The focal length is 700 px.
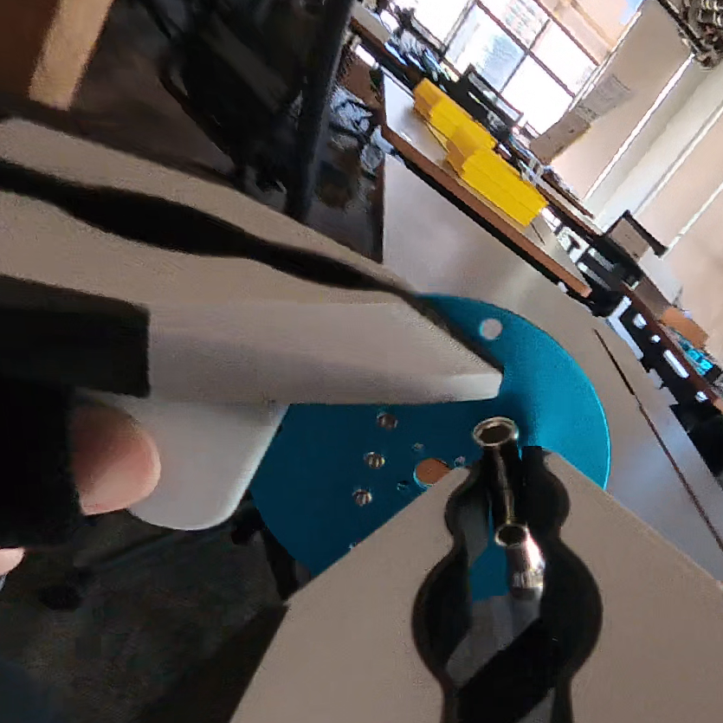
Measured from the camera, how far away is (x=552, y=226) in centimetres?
488.6

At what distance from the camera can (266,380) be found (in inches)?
4.81

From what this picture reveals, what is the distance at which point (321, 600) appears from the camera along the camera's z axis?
95 mm

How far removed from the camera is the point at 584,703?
0.227ft

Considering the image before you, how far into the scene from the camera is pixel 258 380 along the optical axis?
12.2cm

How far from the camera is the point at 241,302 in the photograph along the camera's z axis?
12.0 cm

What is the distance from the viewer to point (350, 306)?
127 mm

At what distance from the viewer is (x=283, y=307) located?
123 mm
